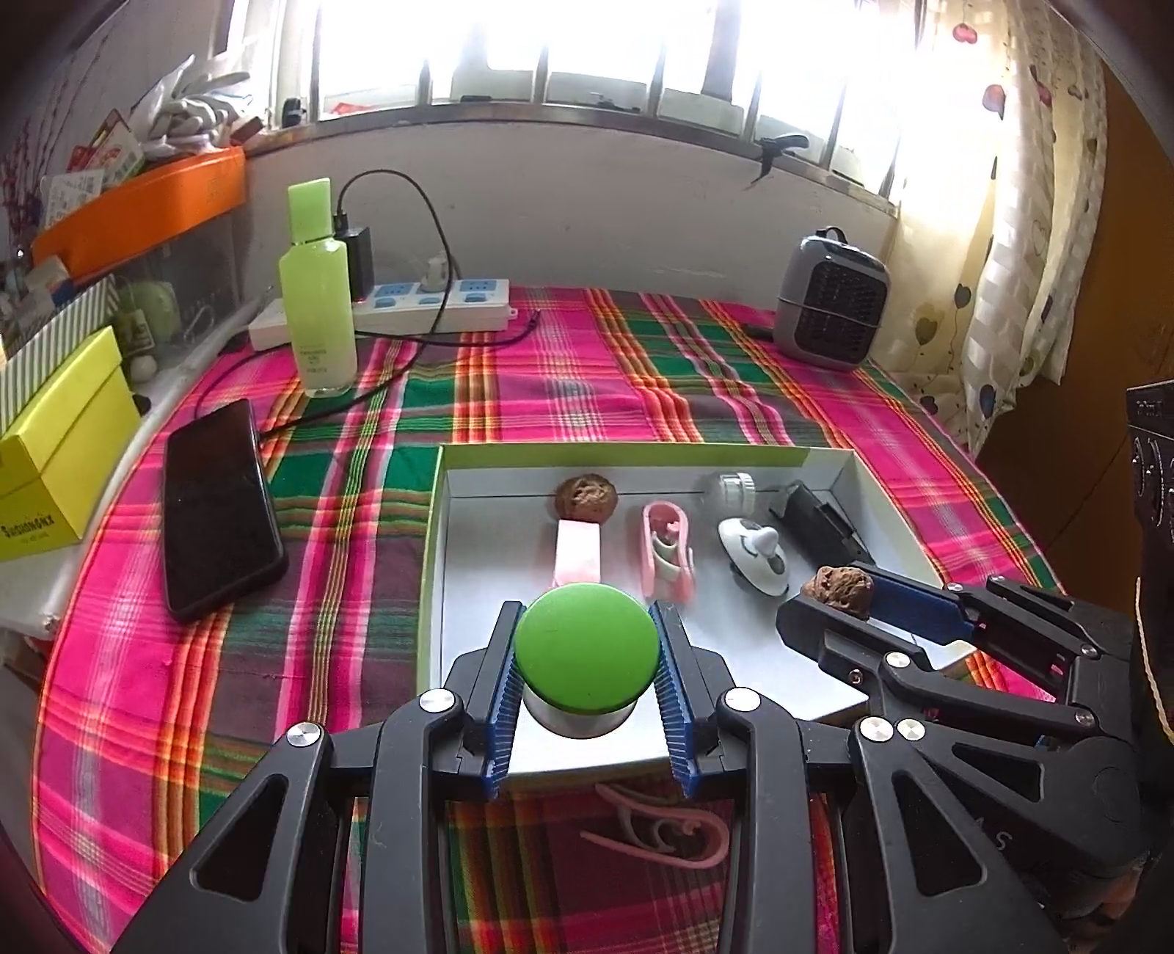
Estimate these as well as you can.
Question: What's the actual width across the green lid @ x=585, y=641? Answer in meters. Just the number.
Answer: 0.032

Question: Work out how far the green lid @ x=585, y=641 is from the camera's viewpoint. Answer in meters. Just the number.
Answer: 0.097

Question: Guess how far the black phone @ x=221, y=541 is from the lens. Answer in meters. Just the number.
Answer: 0.173

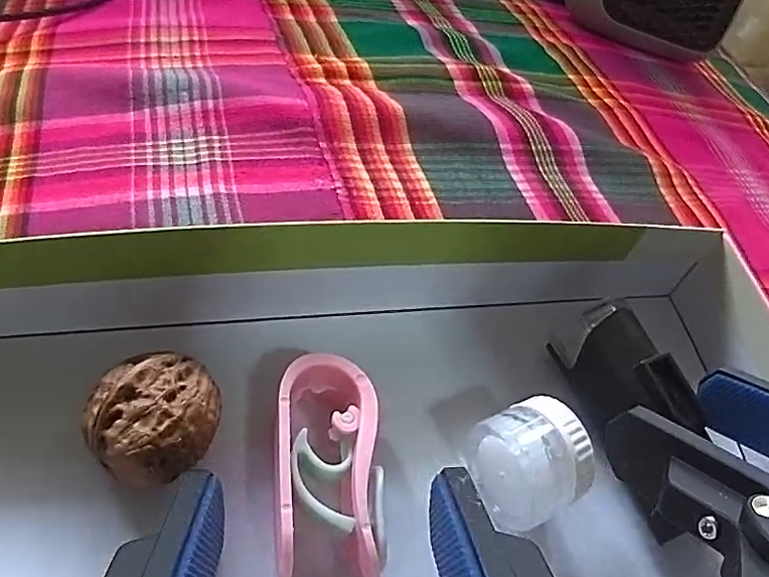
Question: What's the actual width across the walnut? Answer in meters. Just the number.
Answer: 0.029

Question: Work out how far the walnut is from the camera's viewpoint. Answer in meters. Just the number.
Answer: 0.114

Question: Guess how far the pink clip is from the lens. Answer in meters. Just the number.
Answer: 0.134

